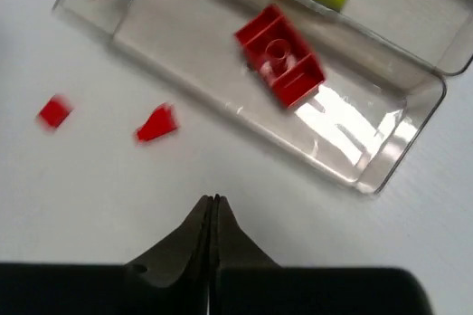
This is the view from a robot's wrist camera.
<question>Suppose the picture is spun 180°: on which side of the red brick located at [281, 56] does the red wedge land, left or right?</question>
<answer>right</answer>
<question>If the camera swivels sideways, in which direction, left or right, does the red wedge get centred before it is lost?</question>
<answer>left</answer>
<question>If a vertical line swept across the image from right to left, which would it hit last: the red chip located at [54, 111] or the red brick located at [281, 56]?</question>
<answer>the red chip</answer>
